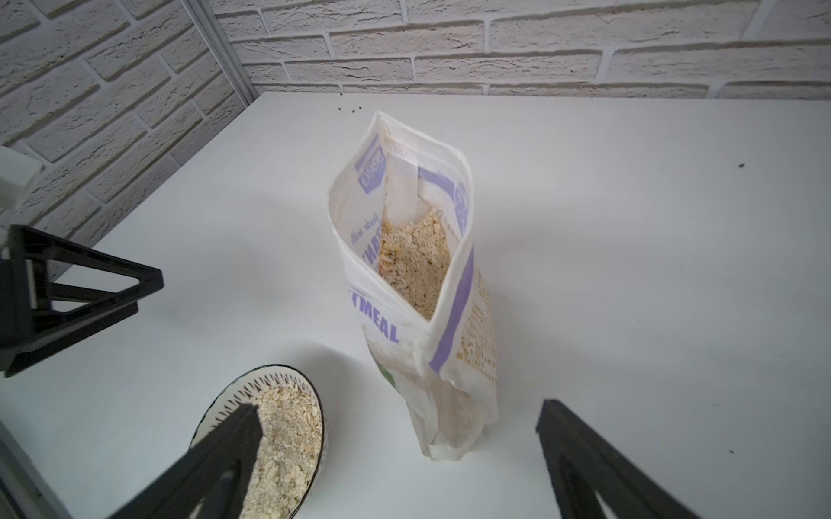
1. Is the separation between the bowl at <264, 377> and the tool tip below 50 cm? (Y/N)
Y
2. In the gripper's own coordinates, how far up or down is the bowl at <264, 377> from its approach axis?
down by 12.4 cm
